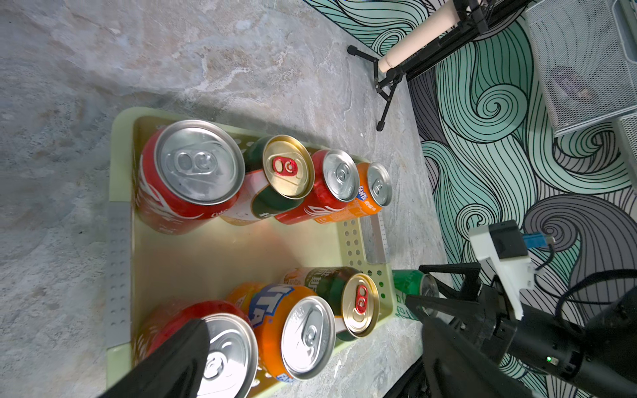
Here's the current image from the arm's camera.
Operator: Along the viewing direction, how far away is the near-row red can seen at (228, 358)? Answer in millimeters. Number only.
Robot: 132
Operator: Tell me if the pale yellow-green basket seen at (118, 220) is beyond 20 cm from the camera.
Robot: Nope.
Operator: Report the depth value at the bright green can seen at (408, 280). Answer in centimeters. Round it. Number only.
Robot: 31
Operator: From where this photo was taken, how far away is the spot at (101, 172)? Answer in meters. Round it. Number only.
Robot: 0.20
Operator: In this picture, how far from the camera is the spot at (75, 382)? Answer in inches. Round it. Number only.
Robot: 7
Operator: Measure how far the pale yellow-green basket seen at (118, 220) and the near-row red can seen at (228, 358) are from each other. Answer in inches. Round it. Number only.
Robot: 4
